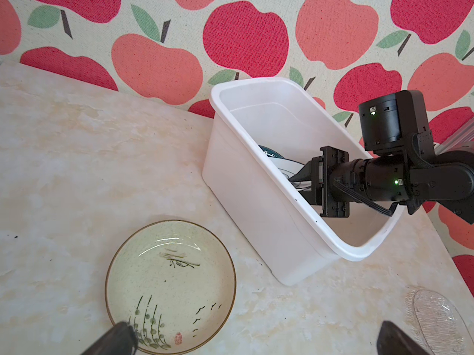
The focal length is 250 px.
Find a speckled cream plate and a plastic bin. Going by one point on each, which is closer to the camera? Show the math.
Speckled cream plate: pixel (171, 273), depth ≈ 38.3 cm
Plastic bin: pixel (269, 113), depth ≈ 55.2 cm
Depths: 38.3 < 55.2
Closer: speckled cream plate
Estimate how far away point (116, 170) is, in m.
0.454
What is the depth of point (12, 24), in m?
0.468
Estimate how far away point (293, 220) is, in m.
0.360
